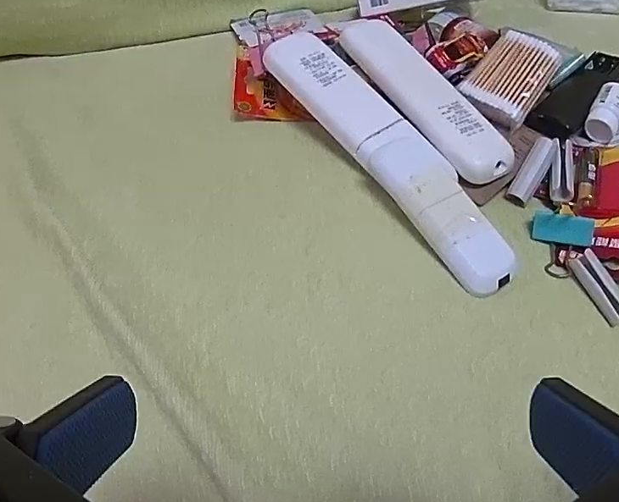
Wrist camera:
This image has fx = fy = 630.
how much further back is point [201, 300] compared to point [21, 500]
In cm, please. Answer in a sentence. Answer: Depth difference is 29.0cm.
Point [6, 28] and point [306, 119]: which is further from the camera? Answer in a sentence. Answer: That's point [6, 28].
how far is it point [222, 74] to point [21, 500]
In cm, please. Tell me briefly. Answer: Roughly 50.7cm.
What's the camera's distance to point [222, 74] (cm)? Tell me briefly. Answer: Somewhere near 54.5cm.
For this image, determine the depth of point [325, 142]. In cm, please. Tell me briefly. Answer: Roughly 45.6cm from the viewpoint.
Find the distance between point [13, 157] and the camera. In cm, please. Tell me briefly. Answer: Close to 48.2cm.
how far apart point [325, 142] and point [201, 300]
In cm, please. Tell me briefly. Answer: Best guess: 15.8cm.
